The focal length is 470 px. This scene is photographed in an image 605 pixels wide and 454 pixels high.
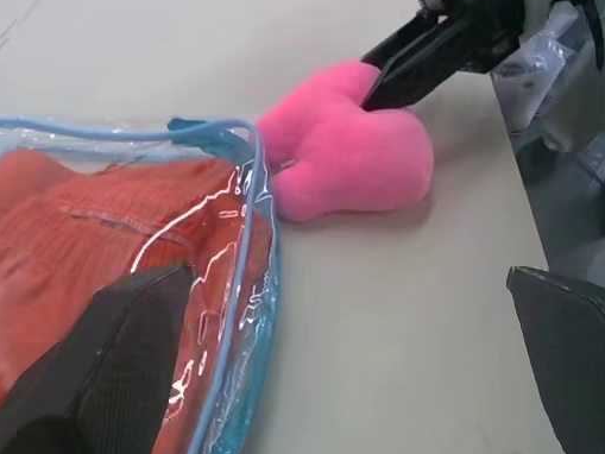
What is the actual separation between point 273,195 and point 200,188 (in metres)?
0.04

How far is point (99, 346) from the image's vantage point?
2.57 inches

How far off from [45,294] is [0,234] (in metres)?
0.05

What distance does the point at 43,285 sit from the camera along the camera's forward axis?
0.22 meters

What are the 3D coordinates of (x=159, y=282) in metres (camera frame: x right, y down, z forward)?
(-0.025, 0.010, 0.083)

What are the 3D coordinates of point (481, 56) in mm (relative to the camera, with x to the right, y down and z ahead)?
(99, -94, 257)

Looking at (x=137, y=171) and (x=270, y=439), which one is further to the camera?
(x=137, y=171)

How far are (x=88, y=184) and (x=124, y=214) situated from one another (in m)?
0.04

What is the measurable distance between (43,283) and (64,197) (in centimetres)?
5.6

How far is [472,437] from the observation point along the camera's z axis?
0.604 ft

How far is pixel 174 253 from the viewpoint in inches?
8.88

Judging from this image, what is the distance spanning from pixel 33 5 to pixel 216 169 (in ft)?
1.21

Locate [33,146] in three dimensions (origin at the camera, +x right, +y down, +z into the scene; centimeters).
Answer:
(-18.0, -5.4, 32.1)

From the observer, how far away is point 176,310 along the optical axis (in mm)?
91

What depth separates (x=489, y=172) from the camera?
275mm

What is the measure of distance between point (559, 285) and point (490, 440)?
13.1cm

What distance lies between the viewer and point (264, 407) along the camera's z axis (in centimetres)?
19.4

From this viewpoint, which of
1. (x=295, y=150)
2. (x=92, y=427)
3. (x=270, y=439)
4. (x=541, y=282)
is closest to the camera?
(x=92, y=427)

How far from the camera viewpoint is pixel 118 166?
11.26 inches

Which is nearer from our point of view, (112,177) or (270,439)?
(270,439)

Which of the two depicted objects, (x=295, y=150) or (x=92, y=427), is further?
(x=295, y=150)

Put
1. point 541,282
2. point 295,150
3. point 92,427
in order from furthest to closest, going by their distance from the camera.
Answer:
point 295,150 > point 541,282 > point 92,427

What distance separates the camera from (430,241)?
245mm
